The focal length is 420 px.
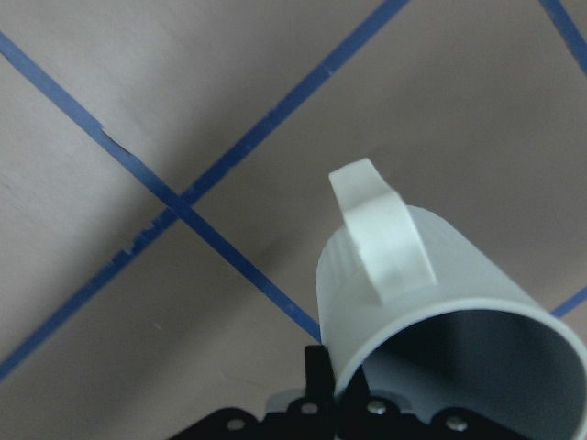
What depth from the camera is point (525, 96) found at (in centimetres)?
24.7

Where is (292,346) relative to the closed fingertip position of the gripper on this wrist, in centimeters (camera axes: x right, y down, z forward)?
(-1.6, 2.9, 13.1)

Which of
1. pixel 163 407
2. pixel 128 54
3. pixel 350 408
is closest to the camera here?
pixel 350 408

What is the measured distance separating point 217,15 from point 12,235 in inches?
6.96

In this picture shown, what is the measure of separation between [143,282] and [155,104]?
0.11 m

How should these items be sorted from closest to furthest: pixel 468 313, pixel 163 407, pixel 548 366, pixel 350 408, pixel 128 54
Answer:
pixel 350 408, pixel 548 366, pixel 468 313, pixel 128 54, pixel 163 407

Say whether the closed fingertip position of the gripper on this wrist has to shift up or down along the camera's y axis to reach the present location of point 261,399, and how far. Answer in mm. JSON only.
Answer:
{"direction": "down", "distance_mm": 71}

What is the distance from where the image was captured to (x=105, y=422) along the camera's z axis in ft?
0.99

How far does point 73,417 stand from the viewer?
0.30m

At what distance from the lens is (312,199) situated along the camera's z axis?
0.26m

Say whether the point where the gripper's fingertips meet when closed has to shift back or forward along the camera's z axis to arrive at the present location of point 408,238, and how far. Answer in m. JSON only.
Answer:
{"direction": "back", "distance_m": 0.032}

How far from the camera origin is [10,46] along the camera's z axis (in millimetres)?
221

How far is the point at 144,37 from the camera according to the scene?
8.82 inches

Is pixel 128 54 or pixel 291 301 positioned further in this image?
pixel 291 301

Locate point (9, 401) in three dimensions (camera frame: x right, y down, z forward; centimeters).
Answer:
(-19.9, 12.6, 29.1)

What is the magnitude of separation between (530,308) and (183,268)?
0.20 meters

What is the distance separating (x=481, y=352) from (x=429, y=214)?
7.8 centimetres

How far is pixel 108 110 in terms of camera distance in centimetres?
23.5

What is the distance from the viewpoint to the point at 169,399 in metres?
0.30

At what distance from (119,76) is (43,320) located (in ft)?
0.54

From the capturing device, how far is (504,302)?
129mm

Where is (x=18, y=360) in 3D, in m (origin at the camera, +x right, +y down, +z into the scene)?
(-0.186, 0.094, 0.281)

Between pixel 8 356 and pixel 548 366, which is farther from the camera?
pixel 8 356

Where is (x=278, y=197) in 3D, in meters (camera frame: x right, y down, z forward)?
(-0.012, -0.013, 0.257)

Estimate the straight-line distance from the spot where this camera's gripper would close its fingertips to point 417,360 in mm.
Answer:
62

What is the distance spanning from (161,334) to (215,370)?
45mm
